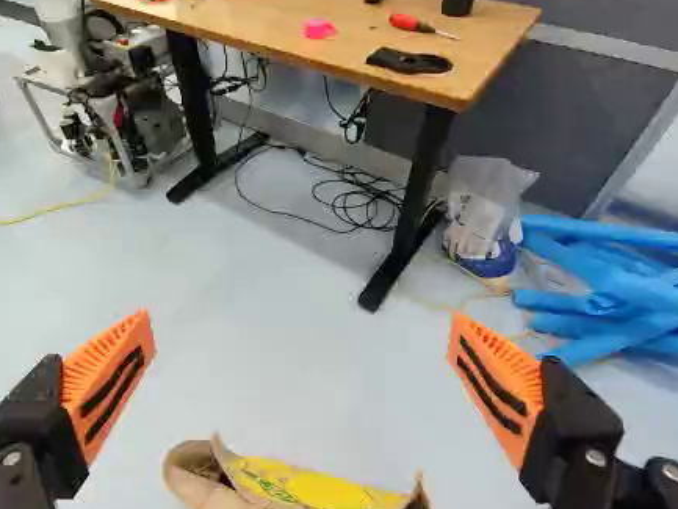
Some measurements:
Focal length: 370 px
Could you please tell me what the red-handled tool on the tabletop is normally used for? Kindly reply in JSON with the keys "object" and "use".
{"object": "screwdriver", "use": "turning screws"}

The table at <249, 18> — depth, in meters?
0.842 meters

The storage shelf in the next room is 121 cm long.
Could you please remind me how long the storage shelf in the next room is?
121 cm

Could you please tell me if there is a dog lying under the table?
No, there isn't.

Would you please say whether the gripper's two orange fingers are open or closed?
They are open.

